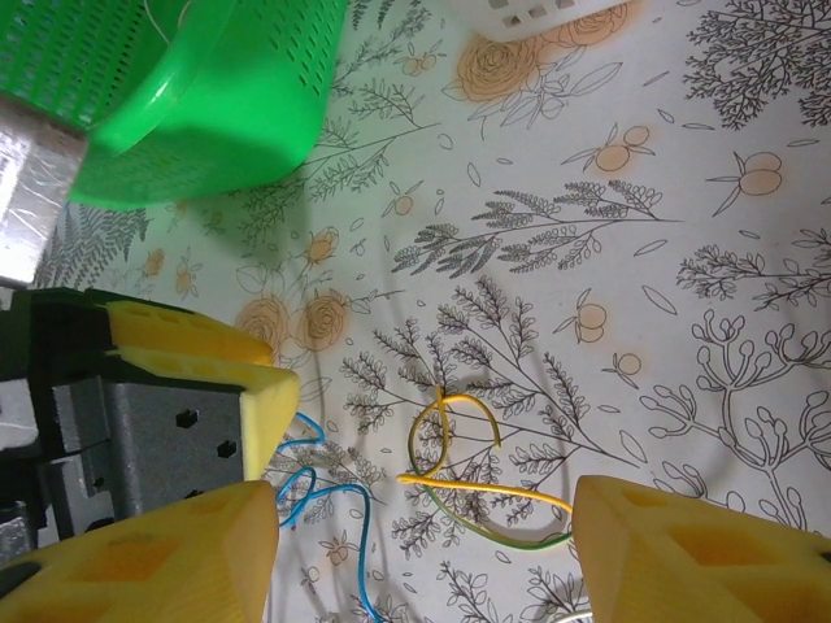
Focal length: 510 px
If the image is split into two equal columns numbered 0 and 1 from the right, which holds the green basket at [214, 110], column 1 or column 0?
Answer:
Column 1
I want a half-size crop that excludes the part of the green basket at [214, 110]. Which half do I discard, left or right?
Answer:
Left
